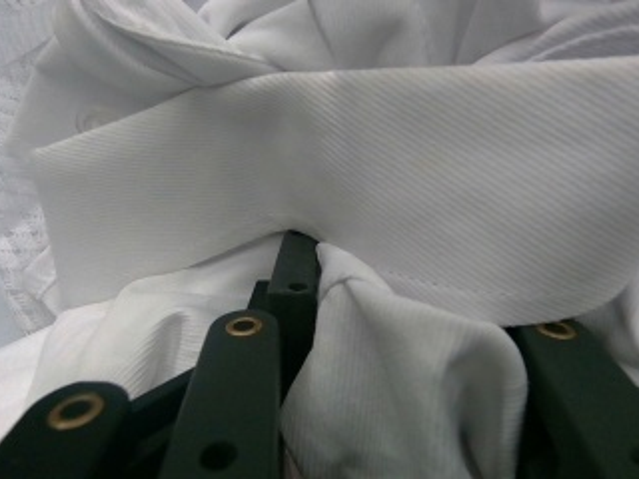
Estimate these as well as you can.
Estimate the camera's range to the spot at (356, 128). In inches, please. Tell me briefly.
The camera is 2.9 inches from the spot at (356, 128).
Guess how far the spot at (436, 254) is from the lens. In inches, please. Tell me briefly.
It's roughly 2.9 inches from the lens.
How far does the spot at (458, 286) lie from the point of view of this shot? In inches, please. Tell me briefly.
2.9 inches.
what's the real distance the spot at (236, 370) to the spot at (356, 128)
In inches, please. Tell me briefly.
I'd say 1.7 inches.
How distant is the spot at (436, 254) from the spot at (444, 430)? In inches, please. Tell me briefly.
1.1 inches
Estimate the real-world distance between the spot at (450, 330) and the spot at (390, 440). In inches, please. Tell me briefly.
I'd say 0.7 inches.
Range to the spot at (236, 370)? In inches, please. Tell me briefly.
The spot at (236, 370) sits about 2.4 inches away.
